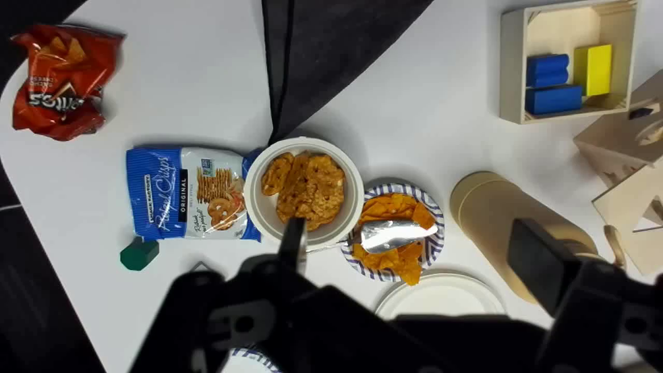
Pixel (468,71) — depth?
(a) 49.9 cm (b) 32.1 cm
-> a
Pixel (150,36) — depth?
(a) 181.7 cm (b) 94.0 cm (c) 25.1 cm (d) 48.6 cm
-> d
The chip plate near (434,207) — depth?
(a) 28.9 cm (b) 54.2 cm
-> b
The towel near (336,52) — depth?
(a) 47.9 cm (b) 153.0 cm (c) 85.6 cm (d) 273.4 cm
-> a
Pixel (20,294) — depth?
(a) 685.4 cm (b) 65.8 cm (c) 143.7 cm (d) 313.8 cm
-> c
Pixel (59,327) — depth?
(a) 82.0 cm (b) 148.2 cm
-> b
